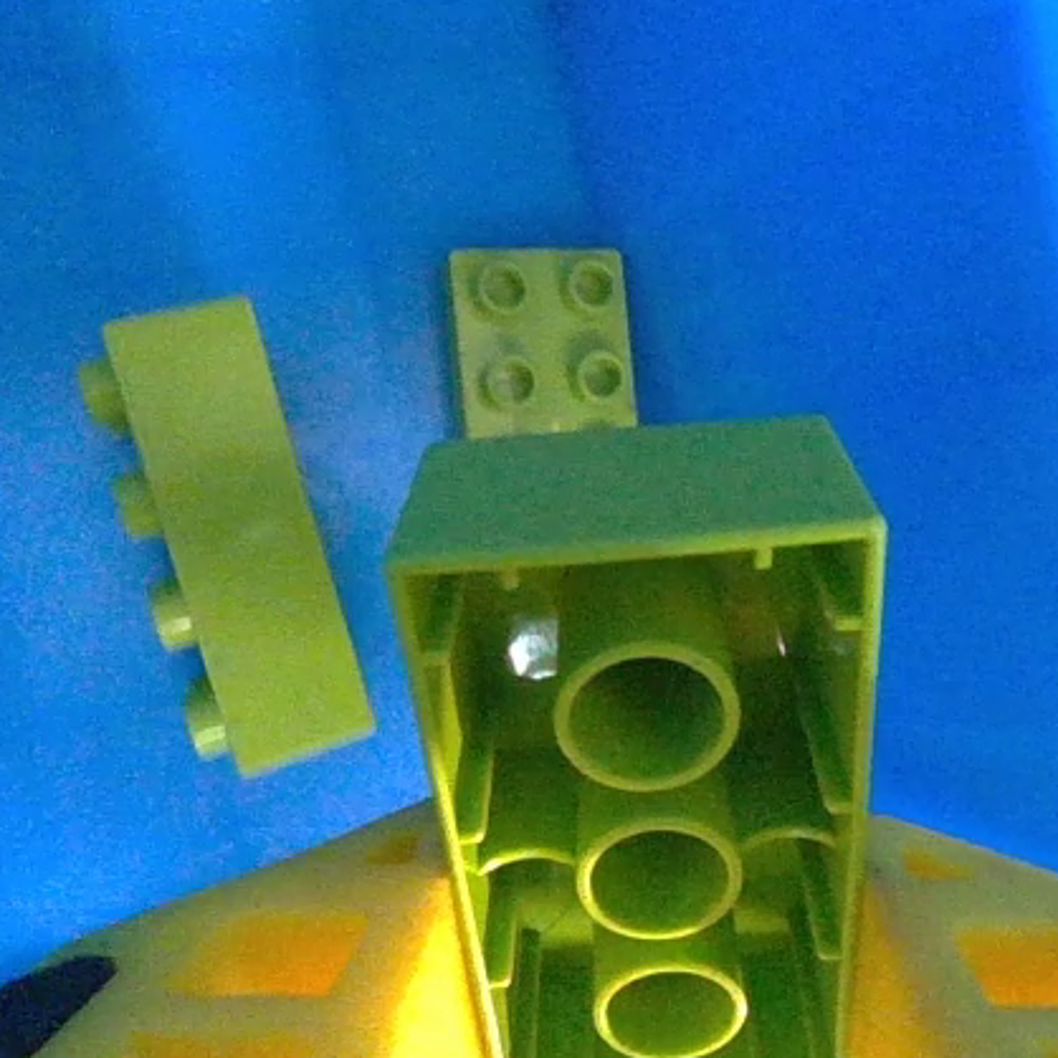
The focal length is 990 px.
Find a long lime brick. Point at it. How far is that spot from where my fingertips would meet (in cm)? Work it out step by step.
Where the fingertips would meet: at (663, 864), depth: about 9.3 cm
Long lime brick: at (234, 532), depth: about 13.6 cm
Ahead = object depth - fingertip depth = 13.6 - 9.3 = 4.3 cm
Right of the fingertips: about -5.9 cm
Down from the fingertips: about -3.0 cm
Straight-line distance = sqrt(ahead^2 + right^2 + down^2) = sqrt(4.3^2 + (-5.9)^2 + (-3.0)^2) = 7.9 cm
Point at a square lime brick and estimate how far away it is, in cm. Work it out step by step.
Position in the image: (542, 345)
Opposite edges: (456, 346), (628, 331)
Span in the image = sqrt((628 - 456)^2 + (346 - 331)^2) = 173 px
Real span: about 3.1 cm
Depth = focal length * real span / span in the image = 990 * 3.1 / 173 = 17.7 cm
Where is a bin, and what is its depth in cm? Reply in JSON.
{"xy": [854, 178], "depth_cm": 11.7}
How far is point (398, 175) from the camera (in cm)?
17.2
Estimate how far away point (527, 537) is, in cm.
6.4
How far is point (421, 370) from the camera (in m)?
0.174
